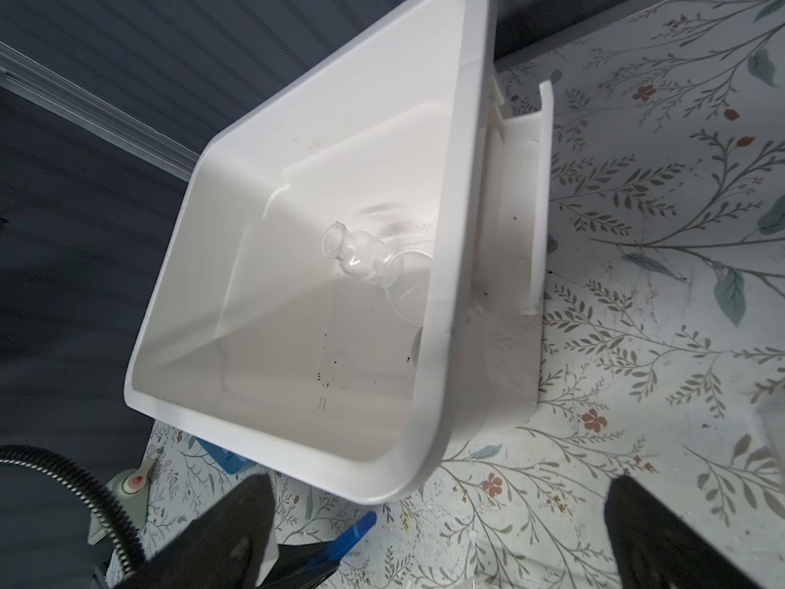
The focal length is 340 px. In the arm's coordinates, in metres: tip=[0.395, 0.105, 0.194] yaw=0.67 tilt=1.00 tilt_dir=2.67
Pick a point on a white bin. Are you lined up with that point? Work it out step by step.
White bin: at (272, 362)
Where the gripper would land if it went straight down: (581, 470)
Gap right in the picture ≈ -0.296 m
Gap up in the picture ≈ 0.098 m
Picture right, in the arm's axes = (cos(yaw), sin(yaw)) = (cos(0.67), sin(0.67)) = (0.784, 0.621)
Picture up, in the arm's axes = (-sin(yaw), cos(yaw)) = (-0.621, 0.784)
Move = gap right · picture right + gap up · picture up = -0.296 · (0.784, 0.621) + 0.098 · (-0.621, 0.784) = (-0.293, -0.107) m
Goal = tip + move = (0.395, 0.105) + (-0.293, -0.107) = (0.102, -0.002) m
Distance to move = √((-0.293)² + (-0.107)²) = 0.312 m
Lined up (within 0.02 m)? 0.312 ≥ 0.02, so no
